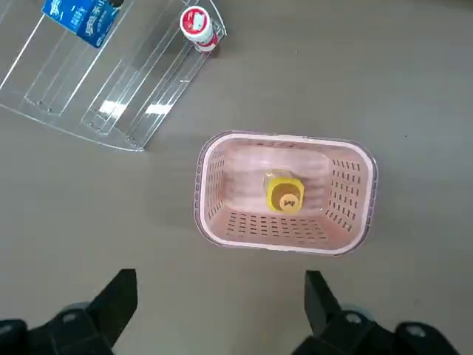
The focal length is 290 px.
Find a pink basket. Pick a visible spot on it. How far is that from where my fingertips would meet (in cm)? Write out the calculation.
Where the fingertips would meet: pixel (222, 274), depth: about 15.6 cm
Pink basket: pixel (281, 235), depth: about 55.2 cm
Ahead = object depth - fingertip depth = 55.2 - 15.6 = 39.6 cm
Right of the fingertips: about 9.2 cm
Down from the fingertips: about 5.3 cm
Straight-line distance = sqrt(ahead^2 + right^2 + down^2) = sqrt(39.6^2 + 9.2^2 + 5.3^2) = 41.0 cm
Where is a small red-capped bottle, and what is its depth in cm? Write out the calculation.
Location: (198, 25)
Edges: (184, 35), (212, 23)
Span in pixels = sqrt((212 - 184)^2 + (35 - 23)^2) = 30 px
True span: about 5.4 cm
Depth = focal length * true span / span in pixels = 290 * 5.4 / 30 = 52.2 cm
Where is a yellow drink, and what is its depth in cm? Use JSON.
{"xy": [284, 195], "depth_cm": 43.3}
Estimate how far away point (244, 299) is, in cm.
69.7
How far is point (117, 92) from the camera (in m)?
0.64
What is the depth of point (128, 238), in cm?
68.8
